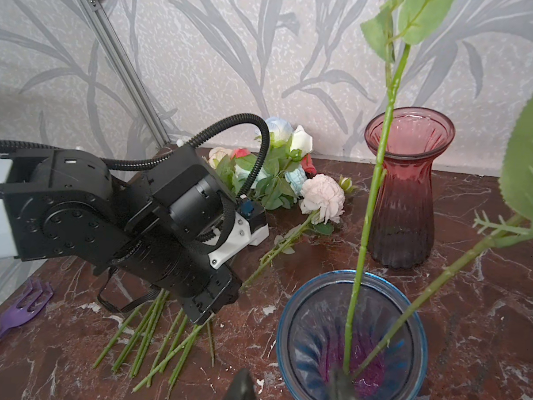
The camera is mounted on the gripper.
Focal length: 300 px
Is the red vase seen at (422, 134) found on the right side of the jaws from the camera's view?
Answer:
Yes.
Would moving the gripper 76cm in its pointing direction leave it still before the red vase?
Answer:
No.
